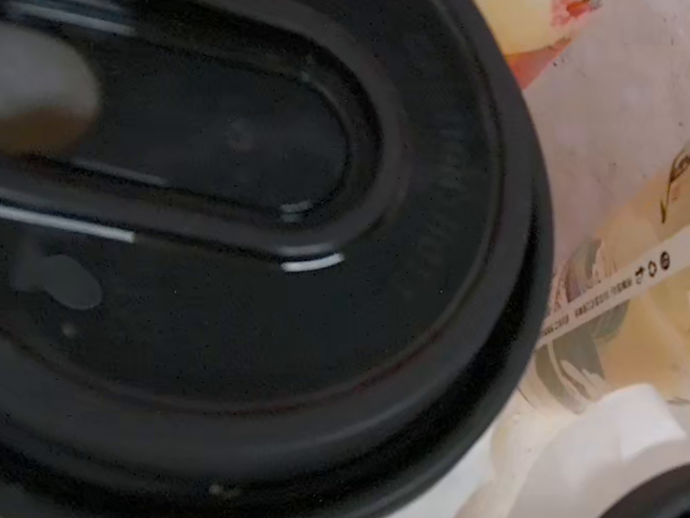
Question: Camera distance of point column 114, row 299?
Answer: Roughly 8.0cm from the viewpoint.

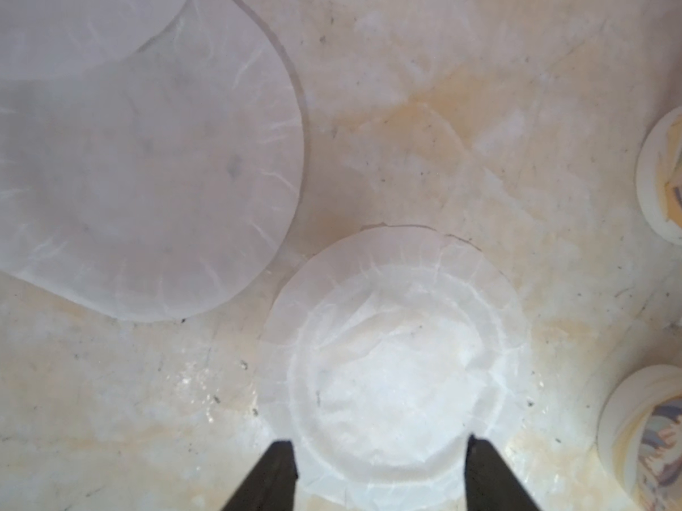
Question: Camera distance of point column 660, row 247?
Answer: Roughly 16.1cm from the viewpoint.

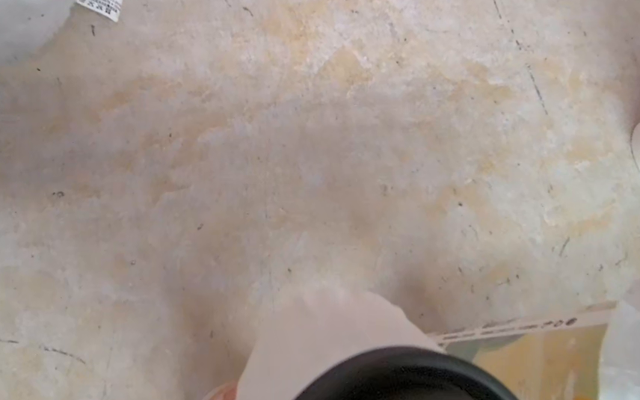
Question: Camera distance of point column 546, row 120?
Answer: Roughly 41.8cm from the viewpoint.

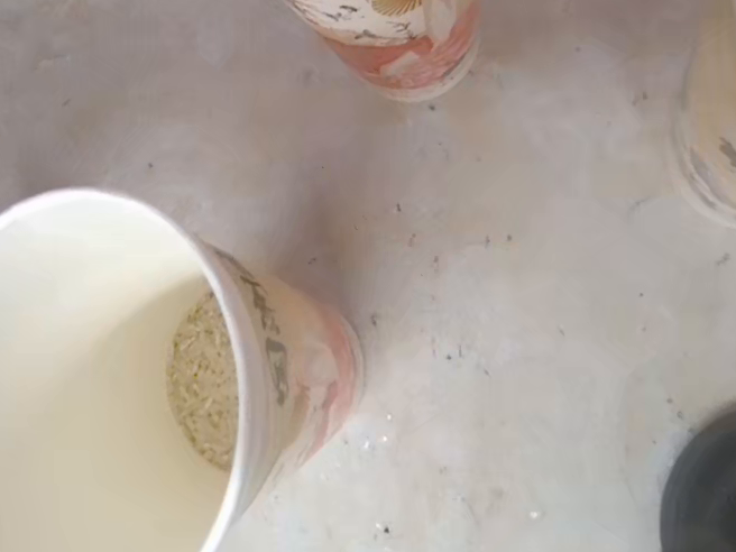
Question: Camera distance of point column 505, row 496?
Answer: Roughly 31.2cm from the viewpoint.

